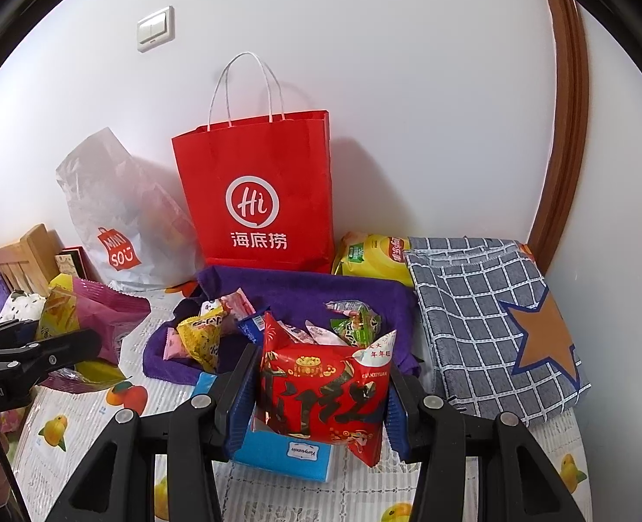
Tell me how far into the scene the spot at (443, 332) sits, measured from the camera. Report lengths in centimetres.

Estimated at 29.4cm.

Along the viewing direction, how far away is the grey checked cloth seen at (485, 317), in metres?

The camera is 0.341m from the grey checked cloth seen at (485, 317).

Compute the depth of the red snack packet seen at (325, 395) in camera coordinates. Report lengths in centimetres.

Its depth is about 8.0cm.

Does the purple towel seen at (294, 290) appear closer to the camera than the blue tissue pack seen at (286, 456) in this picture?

no

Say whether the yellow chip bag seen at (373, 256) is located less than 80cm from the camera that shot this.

yes

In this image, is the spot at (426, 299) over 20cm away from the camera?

yes

